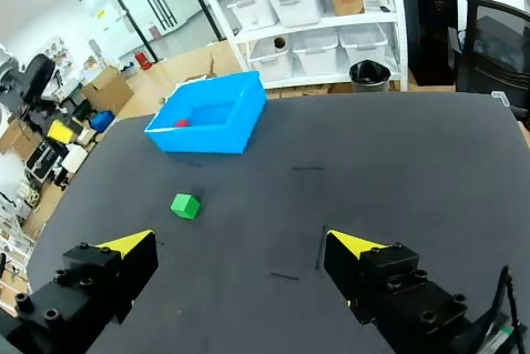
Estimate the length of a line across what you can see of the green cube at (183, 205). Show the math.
Physical span ≈ 4.7 cm
Edge pixels: (173, 200), (199, 213)
Apparent span = sqrt((199 - 173)^2 + (213 - 200)^2) = 29 px
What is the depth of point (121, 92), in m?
2.993
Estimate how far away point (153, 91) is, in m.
2.837
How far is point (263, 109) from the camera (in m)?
0.481
